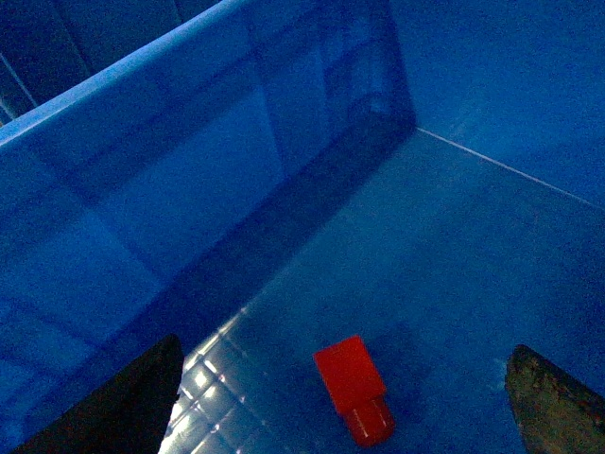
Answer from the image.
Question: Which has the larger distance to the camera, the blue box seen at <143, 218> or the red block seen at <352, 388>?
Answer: the blue box

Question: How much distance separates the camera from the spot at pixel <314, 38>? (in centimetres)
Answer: 28.1 centimetres

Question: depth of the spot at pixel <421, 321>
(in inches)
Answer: 10.5 inches

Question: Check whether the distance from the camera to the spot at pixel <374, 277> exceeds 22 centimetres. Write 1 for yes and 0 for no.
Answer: 1

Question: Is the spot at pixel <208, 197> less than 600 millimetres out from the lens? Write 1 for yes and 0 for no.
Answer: 1

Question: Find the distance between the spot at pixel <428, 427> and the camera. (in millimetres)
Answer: 227 millimetres

